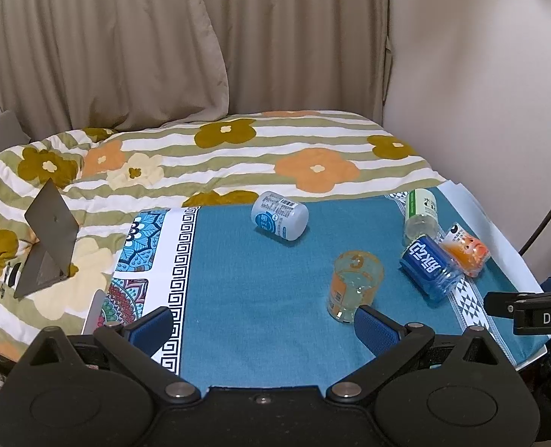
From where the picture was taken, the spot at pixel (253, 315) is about 35.2 cm away.
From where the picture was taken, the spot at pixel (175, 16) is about 99.2 cm away.
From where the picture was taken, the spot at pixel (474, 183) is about 90.0 cm away.
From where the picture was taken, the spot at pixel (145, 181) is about 95.0 cm away.
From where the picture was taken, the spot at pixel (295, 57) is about 130.4 cm away.
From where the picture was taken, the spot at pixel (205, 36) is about 104.8 cm away.
